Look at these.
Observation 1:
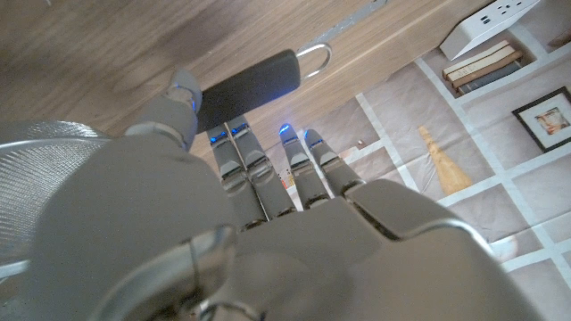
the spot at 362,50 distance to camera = 324 millimetres.
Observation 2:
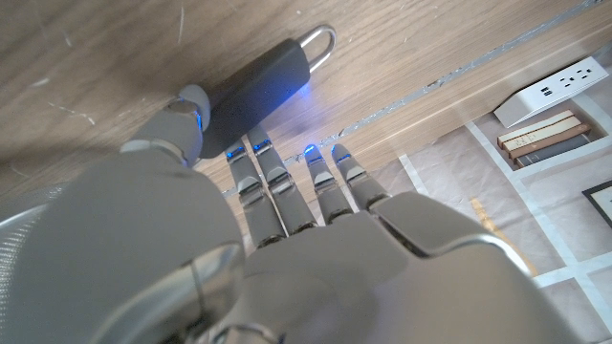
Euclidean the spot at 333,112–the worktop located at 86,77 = 169 millimetres.
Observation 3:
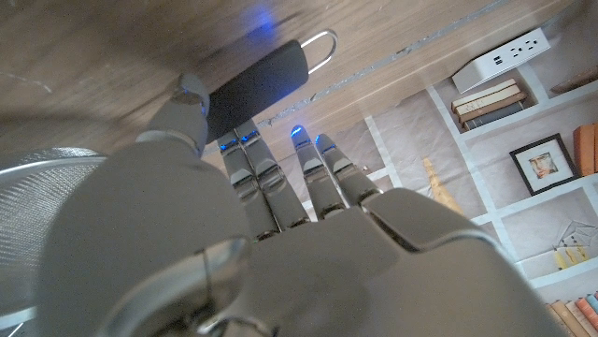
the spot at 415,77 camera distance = 365 millimetres.
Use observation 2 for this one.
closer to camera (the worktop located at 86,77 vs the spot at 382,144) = The worktop located at 86,77.
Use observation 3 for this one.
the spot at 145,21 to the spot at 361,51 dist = 174 millimetres.
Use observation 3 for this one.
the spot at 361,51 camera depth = 200 millimetres.
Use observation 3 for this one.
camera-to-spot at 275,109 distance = 236 millimetres.
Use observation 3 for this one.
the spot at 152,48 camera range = 106 millimetres.
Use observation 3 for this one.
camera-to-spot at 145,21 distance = 94 millimetres.
